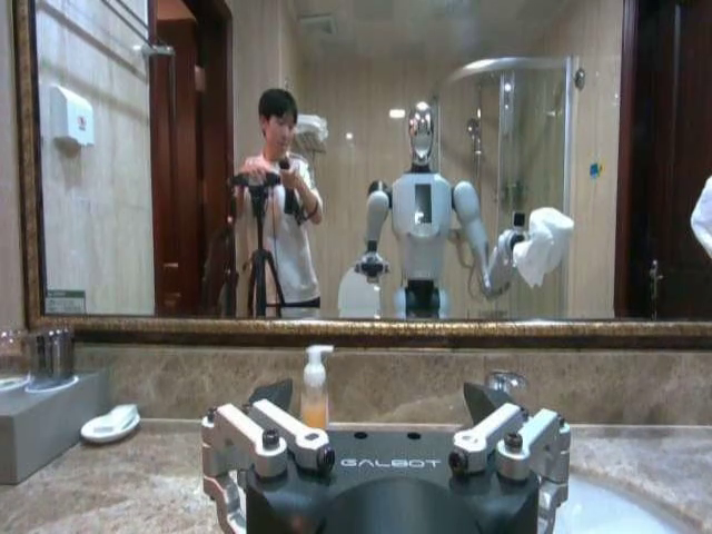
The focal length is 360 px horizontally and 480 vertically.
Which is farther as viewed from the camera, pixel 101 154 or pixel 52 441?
pixel 101 154

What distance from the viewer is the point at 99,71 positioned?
3.668ft

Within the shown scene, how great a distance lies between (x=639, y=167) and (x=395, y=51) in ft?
6.13

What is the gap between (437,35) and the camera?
2.75 m

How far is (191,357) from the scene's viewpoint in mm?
781

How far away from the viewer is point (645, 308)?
176.4 centimetres

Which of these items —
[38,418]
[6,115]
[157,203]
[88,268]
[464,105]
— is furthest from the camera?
[464,105]

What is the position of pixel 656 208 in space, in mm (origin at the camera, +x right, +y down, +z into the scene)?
(1438, -228, 1722)

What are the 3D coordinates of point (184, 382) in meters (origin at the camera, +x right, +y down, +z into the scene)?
(-0.385, 0.181, 0.782)

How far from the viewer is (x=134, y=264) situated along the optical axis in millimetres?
1250

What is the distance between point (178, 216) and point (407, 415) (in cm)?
175.5

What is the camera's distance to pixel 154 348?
78.4 centimetres

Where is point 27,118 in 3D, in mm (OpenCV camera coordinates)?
(-709, -245, 763)

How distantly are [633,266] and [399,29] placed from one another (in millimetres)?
1941

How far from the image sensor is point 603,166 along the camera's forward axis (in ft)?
6.61

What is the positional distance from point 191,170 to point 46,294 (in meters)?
1.34

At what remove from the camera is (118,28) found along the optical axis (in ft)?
3.92

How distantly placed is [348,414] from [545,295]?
2.13 m

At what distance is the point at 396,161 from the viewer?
9.554 feet

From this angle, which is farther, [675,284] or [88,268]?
[675,284]

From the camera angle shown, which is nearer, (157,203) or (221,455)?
(221,455)

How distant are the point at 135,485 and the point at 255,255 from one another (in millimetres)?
1159

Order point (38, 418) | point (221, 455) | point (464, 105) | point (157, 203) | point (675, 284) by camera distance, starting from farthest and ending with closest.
point (464, 105) > point (675, 284) > point (157, 203) > point (38, 418) > point (221, 455)
